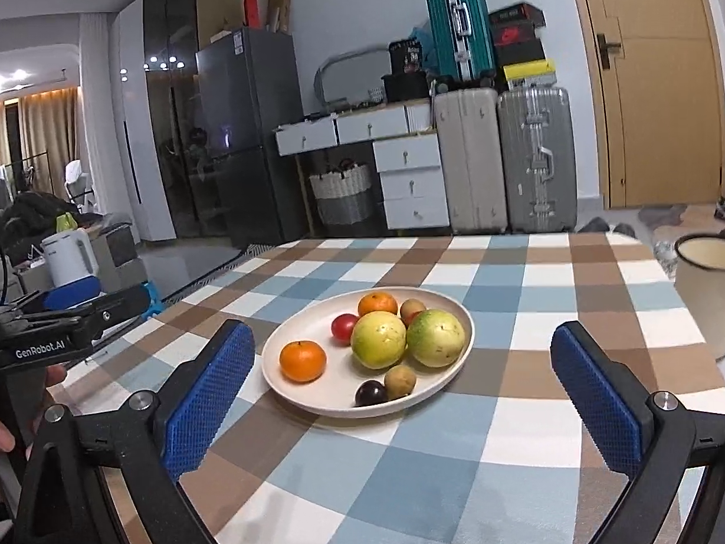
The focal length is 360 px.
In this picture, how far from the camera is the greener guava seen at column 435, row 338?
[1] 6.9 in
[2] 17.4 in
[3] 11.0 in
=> 3
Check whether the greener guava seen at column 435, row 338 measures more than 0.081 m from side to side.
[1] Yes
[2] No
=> 2
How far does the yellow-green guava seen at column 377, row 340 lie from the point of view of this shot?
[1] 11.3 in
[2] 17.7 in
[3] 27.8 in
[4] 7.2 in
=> 1
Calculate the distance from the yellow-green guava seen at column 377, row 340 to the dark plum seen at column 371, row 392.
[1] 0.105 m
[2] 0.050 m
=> 2
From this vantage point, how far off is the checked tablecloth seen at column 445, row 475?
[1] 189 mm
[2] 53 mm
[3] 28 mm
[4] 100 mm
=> 1
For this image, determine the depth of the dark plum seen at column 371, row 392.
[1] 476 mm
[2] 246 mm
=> 2
